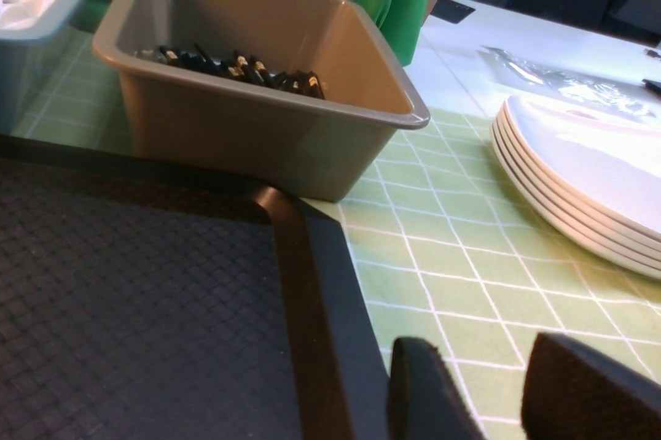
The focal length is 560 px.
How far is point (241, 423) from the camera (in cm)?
24.9
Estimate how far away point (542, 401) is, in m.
0.11
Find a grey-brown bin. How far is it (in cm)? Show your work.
Pixel: (255, 141)
Edges: (124, 100), (422, 100)
Size in pixels = 422 - 124 = 298 px
Actual size: about 20.6 cm
Distance = focal length * actual size / size in pixels = 560 * 20.6 / 298 = 38.7 cm
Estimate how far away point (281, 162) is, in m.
0.40
